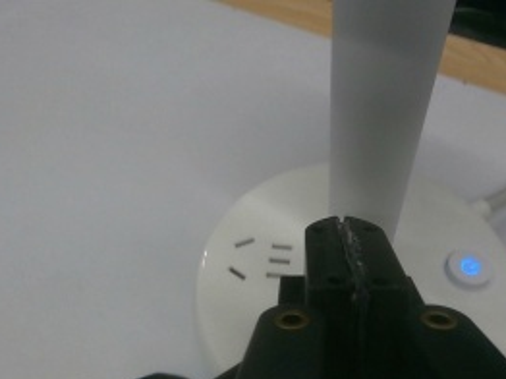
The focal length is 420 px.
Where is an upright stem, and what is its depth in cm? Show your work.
Pixel: (383, 107)
Opposite edges: (330, 95), (424, 120)
Span in pixels = sqrt((424 - 330)**2 + (120 - 95)**2) = 97 px
True span ~ 2.2 cm
Depth = focal length * true span / span in pixels = 420 * 2.2 / 97 = 9.5 cm
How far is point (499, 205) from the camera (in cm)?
20.0
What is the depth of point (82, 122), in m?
0.256
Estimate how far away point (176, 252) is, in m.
0.193
